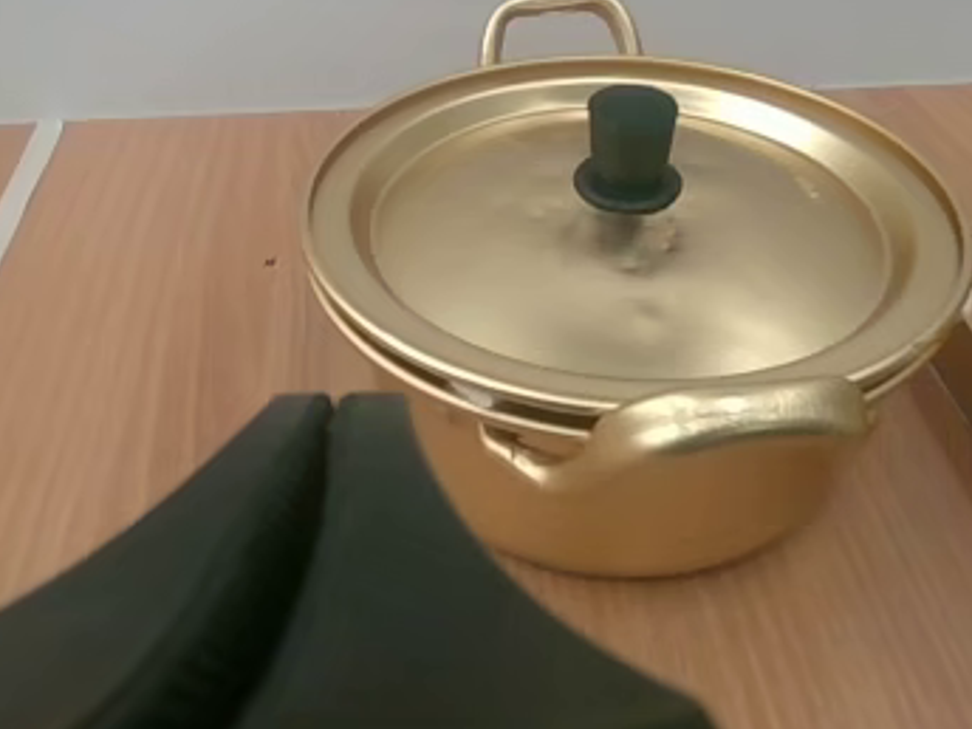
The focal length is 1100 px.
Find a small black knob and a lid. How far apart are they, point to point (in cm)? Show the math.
Small black knob: at (628, 179), depth ≈ 28.0 cm
Lid: at (566, 235), depth ≈ 27.4 cm
Difference in the image plane ≈ 2.2 cm
Depth difference = 28.0 − 27.4 = 0.6 cm
Distance = √(difference in the image plane² + depth difference²) = √(2.2² + 0.6²) = 2.3 cm
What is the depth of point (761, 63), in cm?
49.7
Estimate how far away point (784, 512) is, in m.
0.265
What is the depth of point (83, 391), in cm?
34.0
